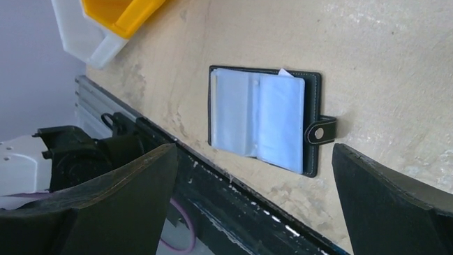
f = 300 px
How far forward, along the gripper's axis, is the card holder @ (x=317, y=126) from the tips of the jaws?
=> About 0.074 meters
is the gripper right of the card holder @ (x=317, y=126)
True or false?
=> False
